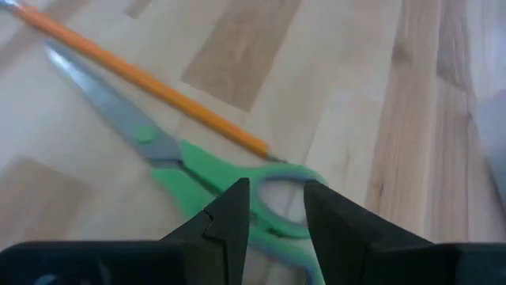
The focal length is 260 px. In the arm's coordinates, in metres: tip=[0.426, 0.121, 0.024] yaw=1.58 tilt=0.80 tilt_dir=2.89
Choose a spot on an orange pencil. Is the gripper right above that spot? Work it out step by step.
Orange pencil: at (134, 74)
Spot straight below the gripper: (259, 199)
Error right in the image ≈ -0.073 m
Error up in the image ≈ 0.069 m
Image right, in the arm's axes = (cos(yaw), sin(yaw)) = (cos(1.58), sin(1.58)) = (-0.009, 1.000)
Image up, in the arm's axes = (-sin(yaw), cos(yaw)) = (-1.000, -0.009)
Move = error right × image right + error up × image up = -0.073 × (-0.009, 1.000) + 0.069 × (-1.000, -0.009) = (-0.068, -0.074) m
Target = tip + move = (0.426, 0.121) + (-0.068, -0.074) = (0.358, 0.047) m
Distance to move = √((-0.068)² + (-0.074)²) = 0.100 m
Lined up (within 0.02 m)? 0.100 ≥ 0.02, so no
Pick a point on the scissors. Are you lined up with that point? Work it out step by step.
Scissors: at (190, 172)
Spot straight below the gripper: (259, 199)
Error right in the image ≈ -0.036 m
Error up in the image ≈ 0.012 m
Image right, in the arm's axes = (cos(yaw), sin(yaw)) = (cos(1.58), sin(1.58)) = (-0.009, 1.000)
Image up, in the arm's axes = (-sin(yaw), cos(yaw)) = (-1.000, -0.009)
Move = error right × image right + error up × image up = -0.036 × (-0.009, 1.000) + 0.012 × (-1.000, -0.009) = (-0.012, -0.036) m
Target = tip + move = (0.426, 0.121) + (-0.012, -0.036) = (0.414, 0.085) m
Distance to move = √((-0.012)² + (-0.036)²) = 0.038 m
Lined up (within 0.02 m)? 0.038 ≥ 0.02, so no
